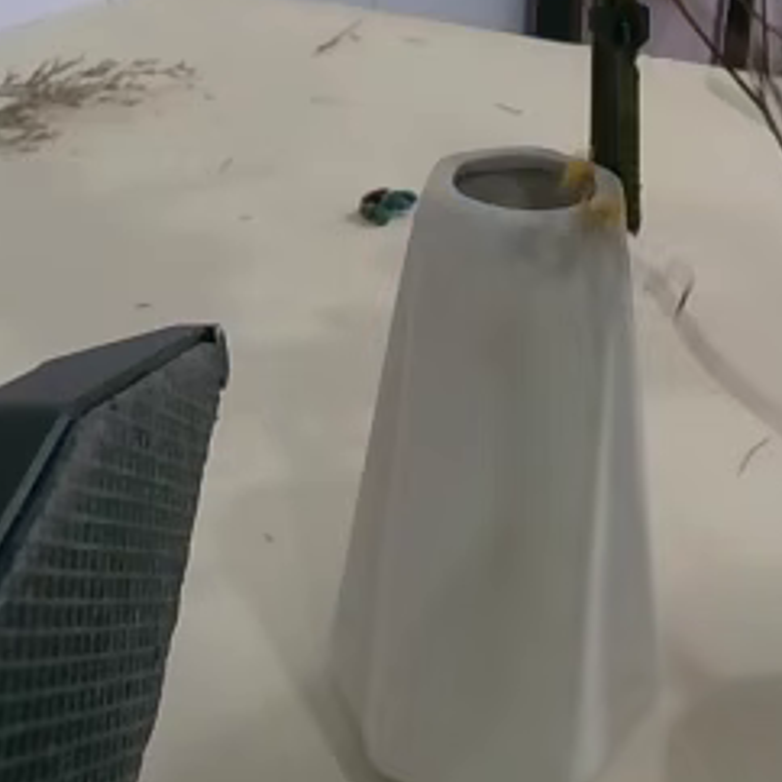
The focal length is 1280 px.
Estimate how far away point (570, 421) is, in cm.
25.5
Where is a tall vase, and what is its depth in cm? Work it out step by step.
Location: (496, 454)
Opposite edges: (363, 478), (644, 478)
Size in pixels = 644 − 363 = 281 px
True size ≈ 6.1 cm
Depth = focal length × true size / size in pixels = 1280 × 6.1 / 281 = 27.8 cm
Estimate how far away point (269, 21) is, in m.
0.895
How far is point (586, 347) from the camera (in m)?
0.251
